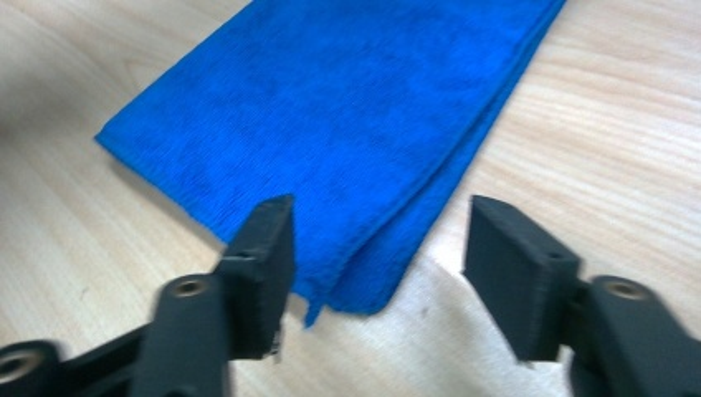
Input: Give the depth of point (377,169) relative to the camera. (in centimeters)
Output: 14.9
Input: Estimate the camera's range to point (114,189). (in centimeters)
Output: 16.8
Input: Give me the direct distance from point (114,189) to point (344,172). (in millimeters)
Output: 110
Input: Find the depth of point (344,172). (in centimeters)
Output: 15.0
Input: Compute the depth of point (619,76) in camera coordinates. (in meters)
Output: 0.165
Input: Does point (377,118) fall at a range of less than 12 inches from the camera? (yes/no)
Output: Yes
